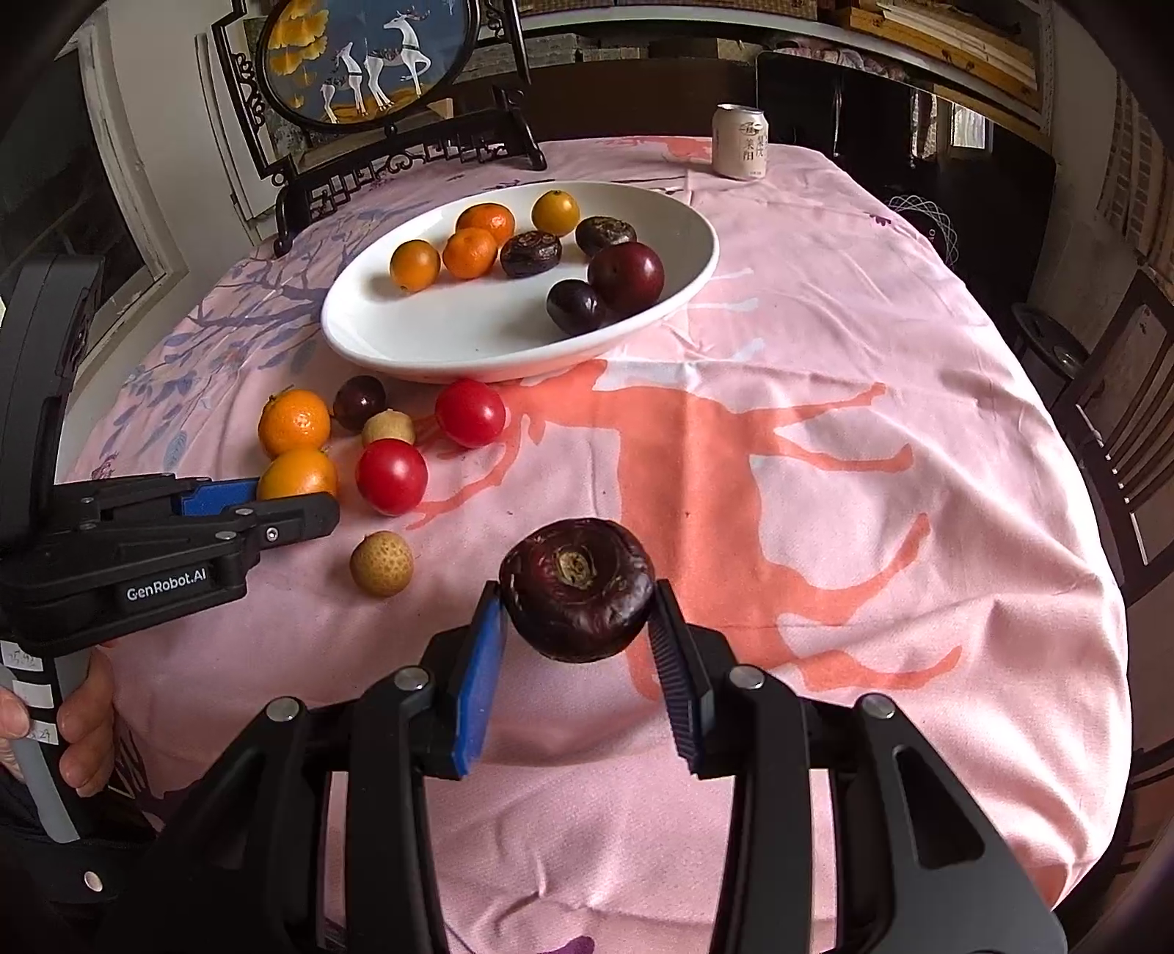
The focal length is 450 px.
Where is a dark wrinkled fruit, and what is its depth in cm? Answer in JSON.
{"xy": [577, 584], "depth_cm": 11.0}
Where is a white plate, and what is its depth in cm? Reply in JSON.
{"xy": [486, 329], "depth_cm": 24.2}
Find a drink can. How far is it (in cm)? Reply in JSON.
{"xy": [739, 127], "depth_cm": 35.5}
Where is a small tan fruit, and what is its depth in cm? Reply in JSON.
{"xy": [381, 564], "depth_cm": 14.5}
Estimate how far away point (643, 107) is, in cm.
86.3
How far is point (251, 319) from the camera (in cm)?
34.1
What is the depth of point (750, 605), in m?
0.14
